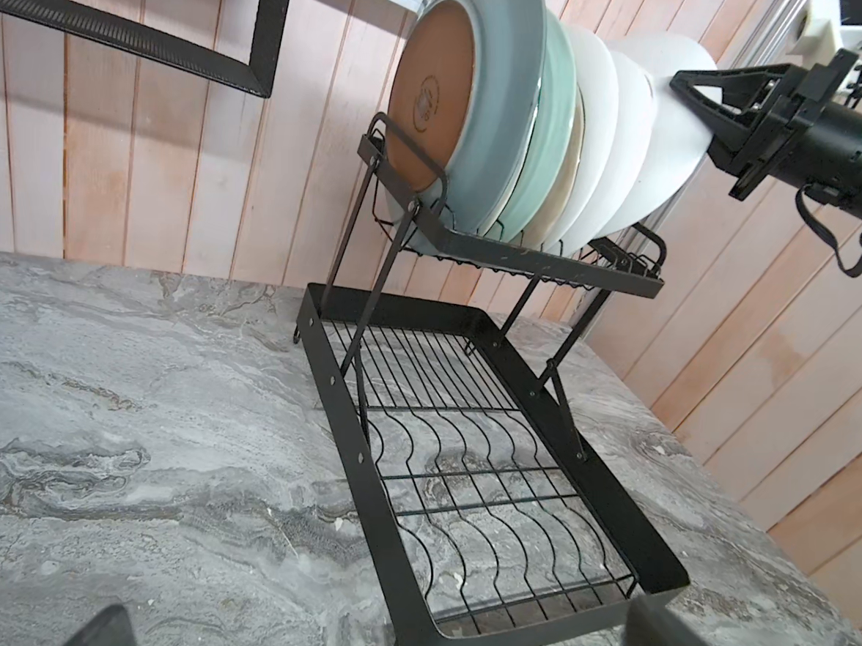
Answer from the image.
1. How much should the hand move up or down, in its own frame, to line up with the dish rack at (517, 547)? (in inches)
Down: 11.8 in
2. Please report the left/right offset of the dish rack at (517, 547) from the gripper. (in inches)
Right: 5.7 in
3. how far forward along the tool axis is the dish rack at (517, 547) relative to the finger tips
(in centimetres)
29.3 cm
